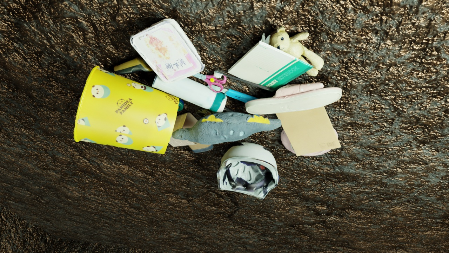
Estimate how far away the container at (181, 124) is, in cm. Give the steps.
Opposite edges: (183, 113), (183, 146)
Actual size across the view ≈ 11.5 cm
Size in the image = 146 - 113 = 33 px
Focal length ≈ 320 px
Depth = focal length * actual size / size in the image = 320 * 11.5 / 33 = 111.5 cm
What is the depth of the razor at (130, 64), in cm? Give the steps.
Opposite edges: (113, 69), (148, 65)
Actual size across the view ≈ 10.3 cm
Size in the image = sqrt((148 - 113)^2 + (69 - 65)^2) = 35 px
Depth = focal length * actual size / size in the image = 320 * 10.3 / 35 = 94.2 cm
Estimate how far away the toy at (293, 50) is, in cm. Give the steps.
Opposite edges: (276, 29), (323, 65)
Actual size across the view ≈ 14.6 cm
Size in the image = sqrt((323 - 276)^2 + (65 - 29)^2) = 59 px
Depth = focal length * actual size / size in the image = 320 * 14.6 / 59 = 79.2 cm
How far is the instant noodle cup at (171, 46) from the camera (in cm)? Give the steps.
Opposite edges: (149, 27), (186, 77)
Actual size across the view ≈ 16.5 cm
Size in the image = sqrt((186 - 149)^2 + (77 - 27)^2) = 62 px
Depth = focal length * actual size / size in the image = 320 * 16.5 / 62 = 85.2 cm
